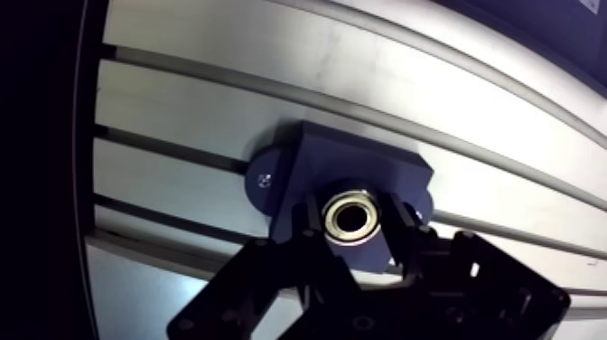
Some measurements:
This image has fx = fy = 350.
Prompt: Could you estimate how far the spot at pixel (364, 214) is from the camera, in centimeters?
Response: 17.8 centimeters

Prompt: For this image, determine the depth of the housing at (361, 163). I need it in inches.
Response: 6.9 inches

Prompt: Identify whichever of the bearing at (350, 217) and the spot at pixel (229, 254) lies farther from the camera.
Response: the spot at pixel (229, 254)

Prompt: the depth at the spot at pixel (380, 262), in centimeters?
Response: 20.0 centimeters

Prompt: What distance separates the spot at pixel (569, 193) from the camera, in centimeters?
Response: 22.0 centimeters

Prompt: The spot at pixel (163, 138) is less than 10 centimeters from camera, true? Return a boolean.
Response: false

